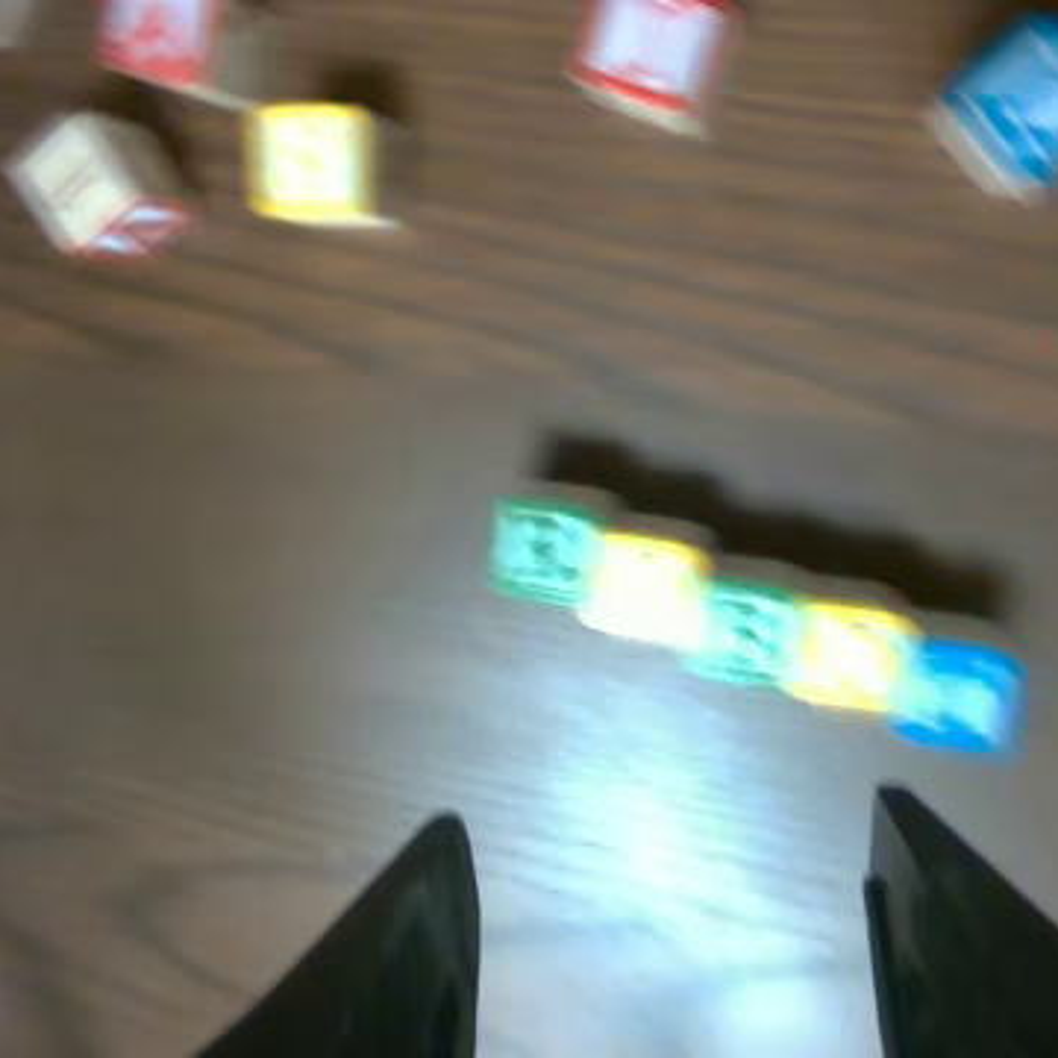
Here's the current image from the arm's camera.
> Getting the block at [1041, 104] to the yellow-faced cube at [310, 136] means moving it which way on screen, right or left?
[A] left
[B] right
[A]
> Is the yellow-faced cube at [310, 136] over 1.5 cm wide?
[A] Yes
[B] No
[A]
